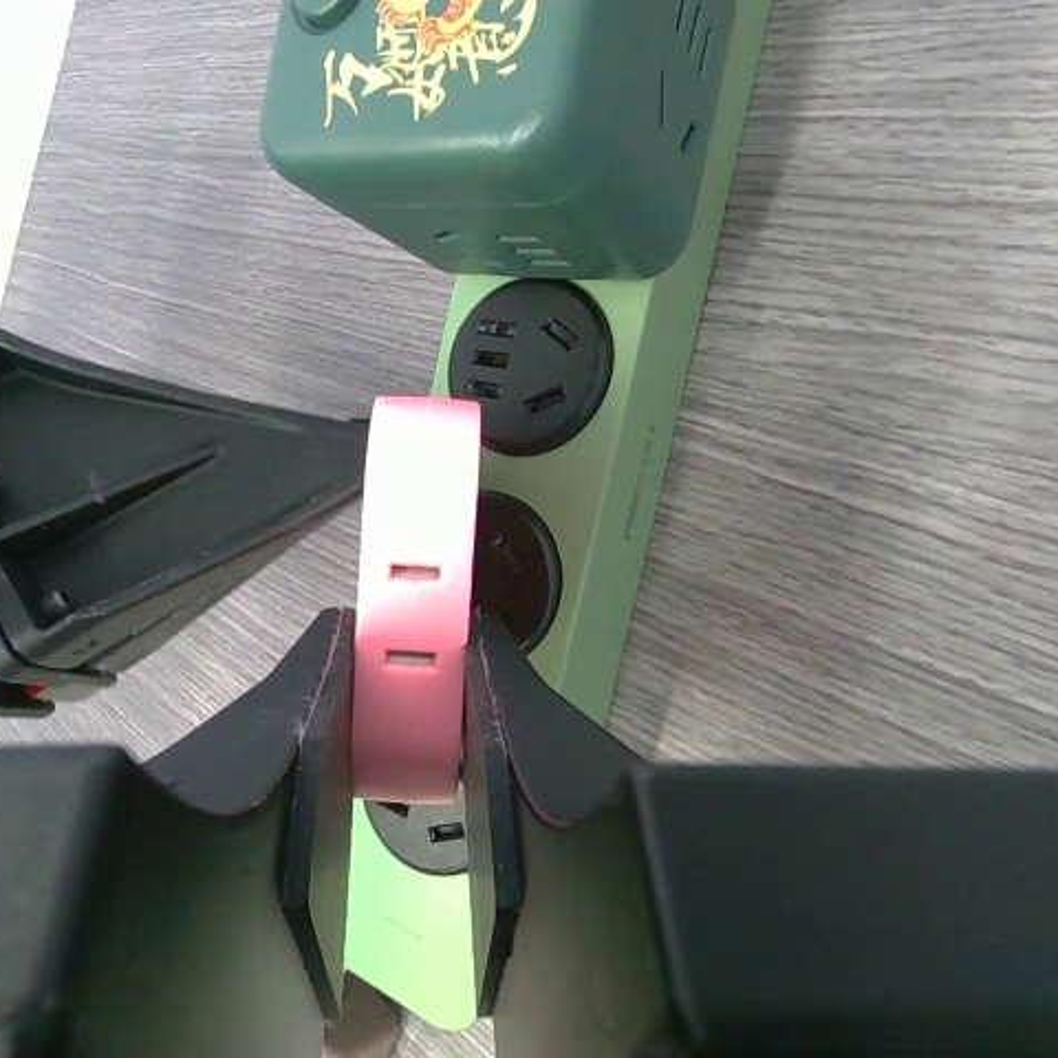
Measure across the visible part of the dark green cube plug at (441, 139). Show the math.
Real size ≈ 7.5 cm
Endpoints: (263, 139), (706, 139)
Size in pixels = 706 - 263 = 443 px
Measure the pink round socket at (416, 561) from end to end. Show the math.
Real size ≈ 5.9 cm
Endpoints: (401, 800), (427, 398)
Size in pixels = √((427 - 401)² + (800 - 398)²) = 403 px
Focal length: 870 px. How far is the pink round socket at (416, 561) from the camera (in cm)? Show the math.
Depth = focal length · real size / size in pixels = 870 · 5.9 / 403 = 12.7 cm
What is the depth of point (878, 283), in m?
0.162
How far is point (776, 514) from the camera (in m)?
0.171
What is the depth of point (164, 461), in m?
0.177
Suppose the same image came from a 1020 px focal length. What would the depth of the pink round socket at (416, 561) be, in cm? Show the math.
Depth = focal length · real size / size in pixels = 1020 · 5.9 / 403 = 14.9 cm
